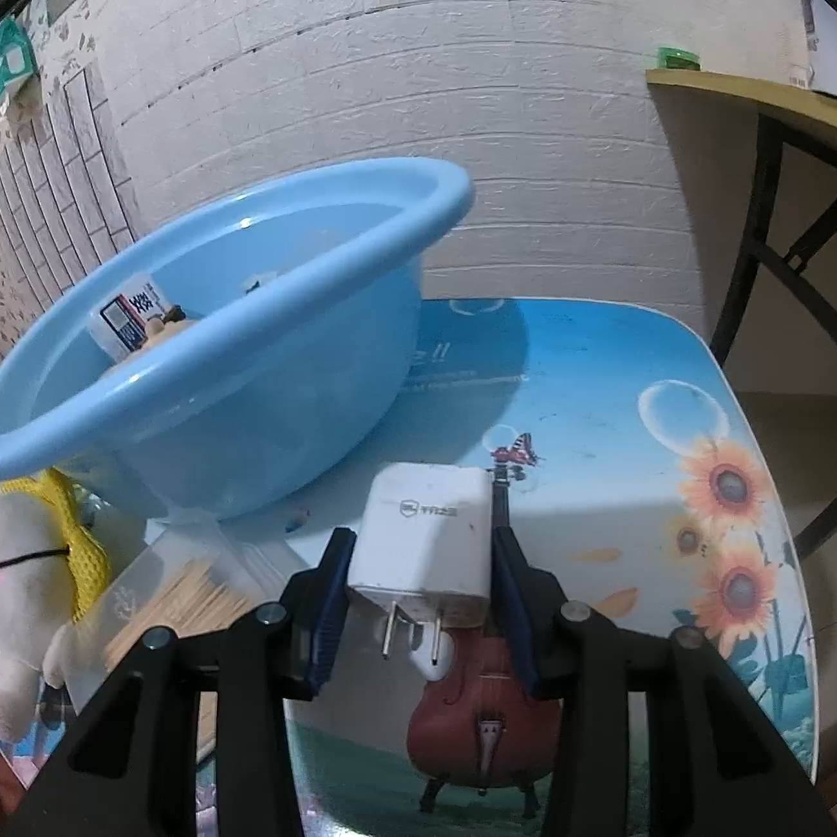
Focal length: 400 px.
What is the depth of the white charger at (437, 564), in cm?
10.6
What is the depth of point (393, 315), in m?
0.127
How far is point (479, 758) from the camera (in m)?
0.083
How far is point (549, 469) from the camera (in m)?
0.148
